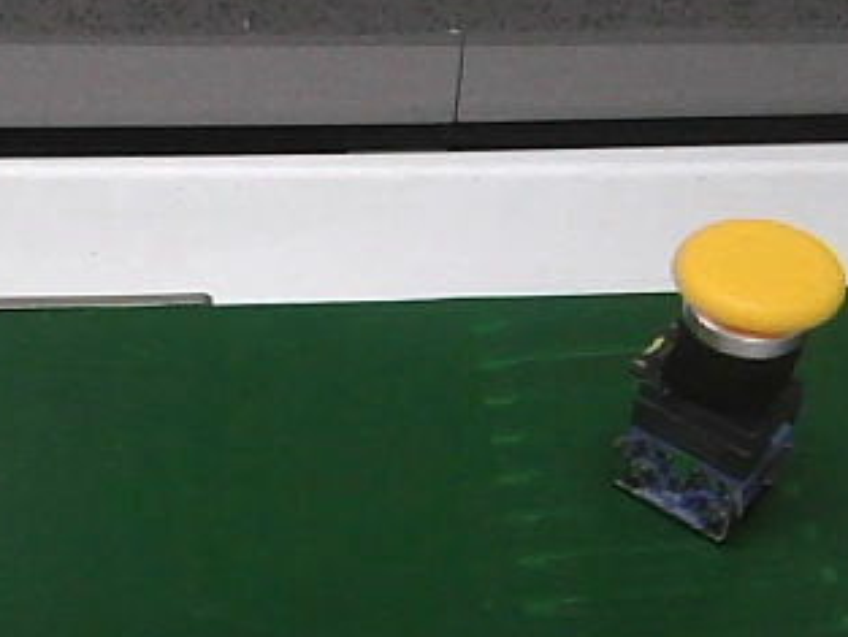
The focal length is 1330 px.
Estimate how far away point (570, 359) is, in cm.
39.7
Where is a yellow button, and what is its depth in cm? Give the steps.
Pixel: (754, 275)
Opposite edges: (675, 279), (846, 279)
Size in the image = 846 - 675 = 171 px
True size ~ 3.8 cm
Distance = focal length * true size / size in the image = 1330 * 3.8 / 171 = 29.6 cm
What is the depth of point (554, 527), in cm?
35.3
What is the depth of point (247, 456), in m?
0.370
